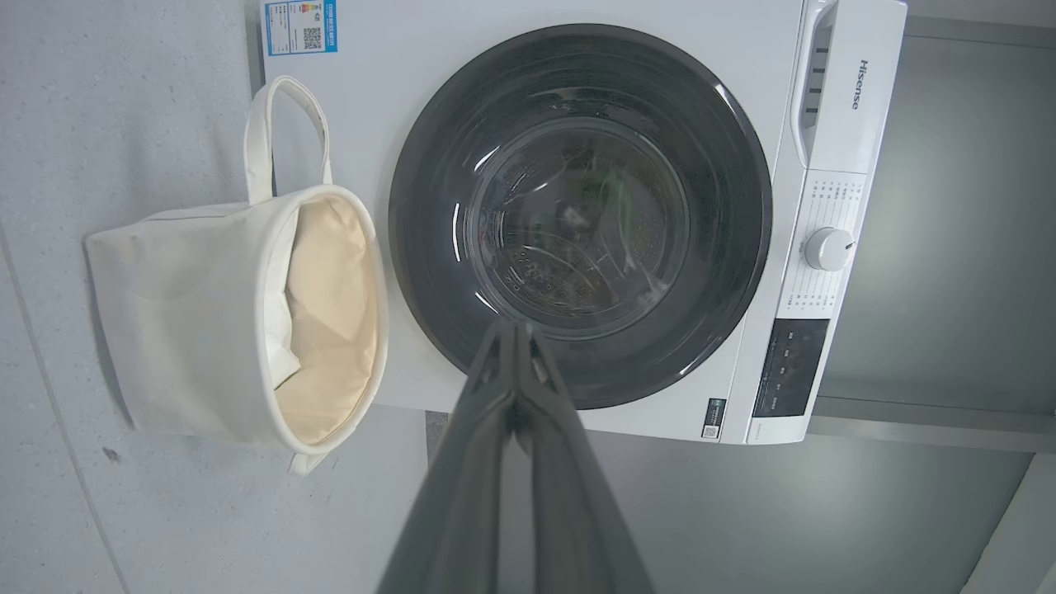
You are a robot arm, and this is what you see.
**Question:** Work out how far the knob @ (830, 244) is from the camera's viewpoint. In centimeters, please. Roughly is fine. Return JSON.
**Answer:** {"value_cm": 52}

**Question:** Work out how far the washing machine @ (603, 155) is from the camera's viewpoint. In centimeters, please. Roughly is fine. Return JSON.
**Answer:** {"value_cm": 54}

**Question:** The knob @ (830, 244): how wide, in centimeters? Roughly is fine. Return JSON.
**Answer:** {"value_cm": 6}

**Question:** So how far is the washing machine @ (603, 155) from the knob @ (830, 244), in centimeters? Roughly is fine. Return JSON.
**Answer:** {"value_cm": 32}

